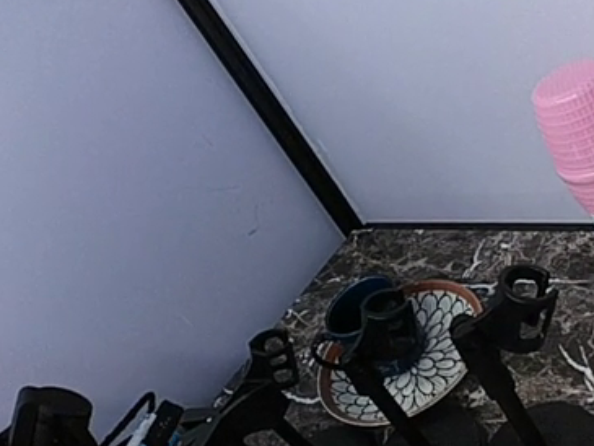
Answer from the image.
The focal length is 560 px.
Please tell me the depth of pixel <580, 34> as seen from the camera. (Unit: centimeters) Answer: Looks like 47.4 centimeters.
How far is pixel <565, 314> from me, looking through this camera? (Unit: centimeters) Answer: Maybe 52.7 centimeters.
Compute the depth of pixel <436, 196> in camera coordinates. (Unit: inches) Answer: It's 31.6 inches away.
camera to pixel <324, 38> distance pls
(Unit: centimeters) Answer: Maybe 72.0 centimeters.
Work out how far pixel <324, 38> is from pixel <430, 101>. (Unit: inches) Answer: Estimated: 6.6 inches.
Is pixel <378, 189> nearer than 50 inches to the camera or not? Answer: yep
